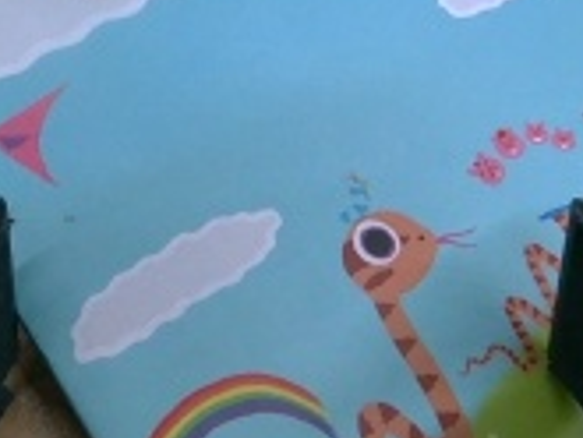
please estimate depth for the point at 425,280
Use cm.
=> I'd estimate 9.7 centimetres.
Give me the range from the camera to the cover @ 309,5. Use cm.
=> I'd estimate 11.3 centimetres.
Measure how far the cover @ 309,5 and the point at 485,220 are from each other. Use cm.
=> Around 4.0 centimetres, point to point.
camera to the point at 563,40 distance pls
Use cm.
=> Estimated at 11.4 centimetres.
Estimate how far from the lens the point at 125,287 is. Use cm.
=> Its depth is about 9.2 centimetres.
